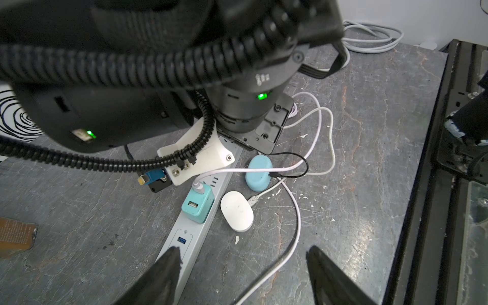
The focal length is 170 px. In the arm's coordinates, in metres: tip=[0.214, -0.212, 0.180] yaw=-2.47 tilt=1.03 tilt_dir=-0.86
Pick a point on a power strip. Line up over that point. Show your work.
Power strip: at (187, 235)
Where the gripper would land: (250, 262)
Gap right in the image ~ -0.087 m
Gap up in the image ~ 0.030 m
Image right, in the arm's axes = (cos(yaw), sin(yaw)) = (cos(-2.47), sin(-2.47)) = (-0.783, -0.622)
Image up, in the arm's axes = (-sin(yaw), cos(yaw)) = (0.622, -0.783)
Move = gap right * image right + gap up * image up = -0.087 * (-0.783, -0.622) + 0.030 * (0.622, -0.783) = (0.087, 0.031) m
New position = tip + move = (0.214, -0.212) + (0.087, 0.031) = (0.301, -0.181) m
Distance to move = sqrt(0.087**2 + 0.031**2) = 0.092 m
Lined up already (within 0.02 m)? 0.092 >= 0.02, so no
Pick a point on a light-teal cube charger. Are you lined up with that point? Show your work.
Light-teal cube charger: at (197, 203)
Where the gripper would land: (250, 262)
Gap right in the image ~ -0.064 m
Gap up in the image ~ 0.058 m
Image right, in the arm's axes = (cos(yaw), sin(yaw)) = (cos(-2.47), sin(-2.47)) = (-0.783, -0.622)
Image up, in the arm's axes = (-sin(yaw), cos(yaw)) = (0.622, -0.783)
Move = gap right * image right + gap up * image up = -0.064 * (-0.783, -0.622) + 0.058 * (0.622, -0.783) = (0.086, -0.006) m
New position = tip + move = (0.214, -0.212) + (0.086, -0.006) = (0.300, -0.218) m
Distance to move = sqrt(0.086**2 + (-0.006)**2) = 0.086 m
Lined up (within 0.02 m)? 0.086 >= 0.02, so no
